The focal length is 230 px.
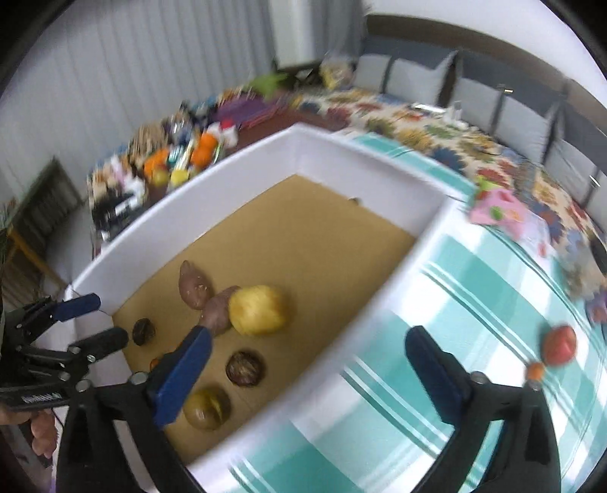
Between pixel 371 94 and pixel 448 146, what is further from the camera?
pixel 371 94

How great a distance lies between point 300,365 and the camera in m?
0.24

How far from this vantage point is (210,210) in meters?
0.34

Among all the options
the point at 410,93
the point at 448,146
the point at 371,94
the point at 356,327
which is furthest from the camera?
the point at 371,94

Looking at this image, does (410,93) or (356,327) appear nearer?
(356,327)

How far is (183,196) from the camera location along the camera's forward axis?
0.969ft

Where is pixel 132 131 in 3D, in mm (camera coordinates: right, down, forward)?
(-1877, -1387, 1688)

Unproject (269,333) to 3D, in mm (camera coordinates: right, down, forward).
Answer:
(-39, 77, 238)

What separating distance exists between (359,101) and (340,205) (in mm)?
920

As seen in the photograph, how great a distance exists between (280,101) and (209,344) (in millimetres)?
1289

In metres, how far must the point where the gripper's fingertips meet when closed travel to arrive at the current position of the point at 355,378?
0.15

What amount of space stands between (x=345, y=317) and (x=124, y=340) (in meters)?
0.23

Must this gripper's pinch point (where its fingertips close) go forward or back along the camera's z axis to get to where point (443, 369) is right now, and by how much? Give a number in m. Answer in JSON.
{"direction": "back", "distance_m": 0.059}

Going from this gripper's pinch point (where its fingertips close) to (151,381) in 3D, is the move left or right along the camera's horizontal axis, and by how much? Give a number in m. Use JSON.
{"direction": "left", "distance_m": 0.056}

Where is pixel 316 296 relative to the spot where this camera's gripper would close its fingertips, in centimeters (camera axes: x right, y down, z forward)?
(1.1, 0.8, 15.6)

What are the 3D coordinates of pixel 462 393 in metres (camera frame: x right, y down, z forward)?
(0.052, 0.044, 0.055)

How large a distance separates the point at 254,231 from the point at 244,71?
9.380ft

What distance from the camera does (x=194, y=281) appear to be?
0.896ft

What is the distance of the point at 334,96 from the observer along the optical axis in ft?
3.32

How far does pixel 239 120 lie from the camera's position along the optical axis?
822 mm

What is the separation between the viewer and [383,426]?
0.19 metres

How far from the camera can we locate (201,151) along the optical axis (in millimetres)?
548

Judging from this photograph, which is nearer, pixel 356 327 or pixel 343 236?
pixel 356 327

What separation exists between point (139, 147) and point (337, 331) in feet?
3.87

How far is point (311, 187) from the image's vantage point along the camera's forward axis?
404 mm

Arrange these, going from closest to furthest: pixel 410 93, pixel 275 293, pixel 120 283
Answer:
pixel 275 293 → pixel 120 283 → pixel 410 93

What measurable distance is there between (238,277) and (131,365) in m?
0.21
